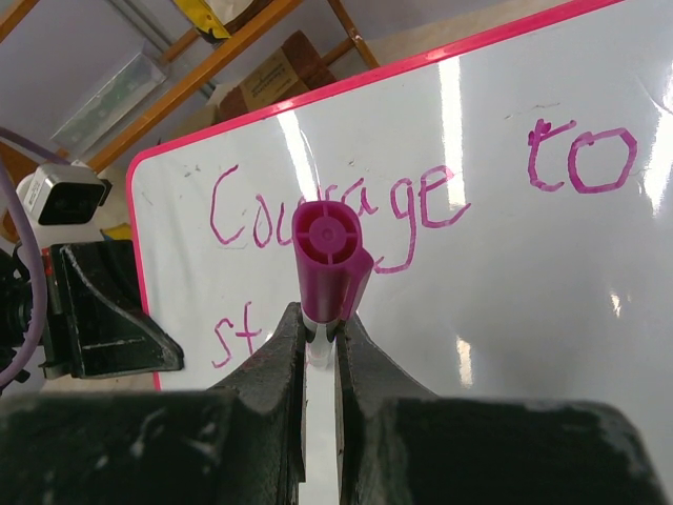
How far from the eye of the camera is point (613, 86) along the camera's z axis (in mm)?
143

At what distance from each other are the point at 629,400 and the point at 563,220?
6.9cm

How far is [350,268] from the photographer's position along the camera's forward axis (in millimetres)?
75

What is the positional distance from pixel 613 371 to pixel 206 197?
0.23 meters

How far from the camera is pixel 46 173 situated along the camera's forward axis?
290 millimetres

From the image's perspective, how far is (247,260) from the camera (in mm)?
243

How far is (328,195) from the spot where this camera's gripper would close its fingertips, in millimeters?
79

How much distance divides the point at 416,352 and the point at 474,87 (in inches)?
4.64

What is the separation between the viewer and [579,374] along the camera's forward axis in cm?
15.5

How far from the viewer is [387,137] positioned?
18.9cm

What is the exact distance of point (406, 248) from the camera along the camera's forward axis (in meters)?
0.19

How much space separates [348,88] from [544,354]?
0.14m

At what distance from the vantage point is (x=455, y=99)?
0.17 meters

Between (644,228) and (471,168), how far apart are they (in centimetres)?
6.5

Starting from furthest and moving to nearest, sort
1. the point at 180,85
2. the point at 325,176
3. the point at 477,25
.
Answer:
the point at 477,25 > the point at 180,85 > the point at 325,176

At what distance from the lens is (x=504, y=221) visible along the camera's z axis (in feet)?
0.54

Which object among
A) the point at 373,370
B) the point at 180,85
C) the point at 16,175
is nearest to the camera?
the point at 373,370

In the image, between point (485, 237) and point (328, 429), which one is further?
point (328, 429)

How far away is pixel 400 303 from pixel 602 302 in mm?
81

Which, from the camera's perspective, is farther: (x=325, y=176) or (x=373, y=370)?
(x=325, y=176)

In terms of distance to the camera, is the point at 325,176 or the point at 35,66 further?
the point at 35,66

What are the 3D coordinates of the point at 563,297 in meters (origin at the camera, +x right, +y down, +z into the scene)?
(0.087, 0.016, 0.157)

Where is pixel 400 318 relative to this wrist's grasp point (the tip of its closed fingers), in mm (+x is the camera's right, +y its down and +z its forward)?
(34, 9, 45)

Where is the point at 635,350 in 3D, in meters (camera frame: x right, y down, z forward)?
(0.107, 0.034, 0.145)

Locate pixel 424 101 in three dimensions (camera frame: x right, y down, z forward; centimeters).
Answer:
(3.8, -6.7, 17.9)

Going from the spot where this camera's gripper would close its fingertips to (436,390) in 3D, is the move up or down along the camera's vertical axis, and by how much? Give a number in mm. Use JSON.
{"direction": "down", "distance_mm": 42}

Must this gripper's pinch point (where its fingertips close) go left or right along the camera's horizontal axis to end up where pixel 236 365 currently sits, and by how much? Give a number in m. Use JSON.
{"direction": "left", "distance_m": 0.059}
